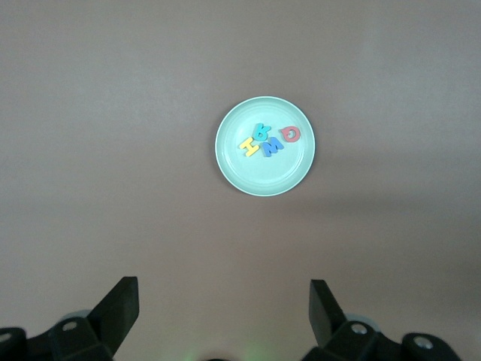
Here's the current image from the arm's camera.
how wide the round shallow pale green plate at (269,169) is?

19.8 centimeters

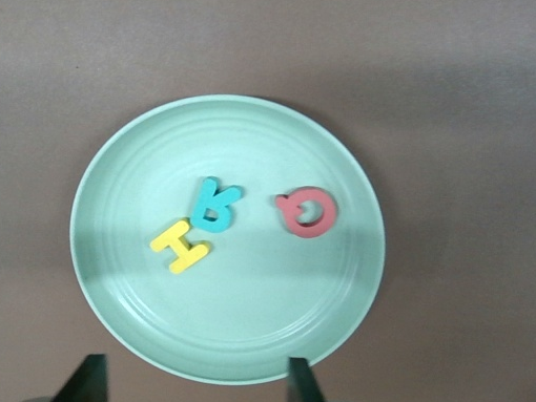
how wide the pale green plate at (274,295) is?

19.6 centimeters

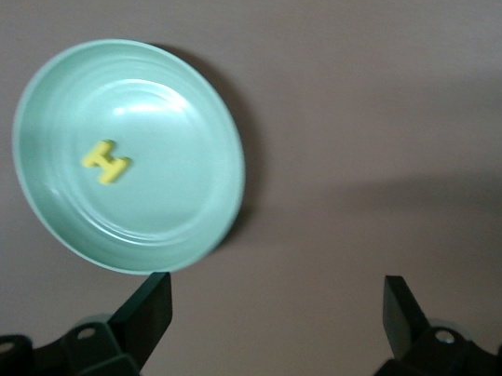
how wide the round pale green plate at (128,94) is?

20.0 centimeters

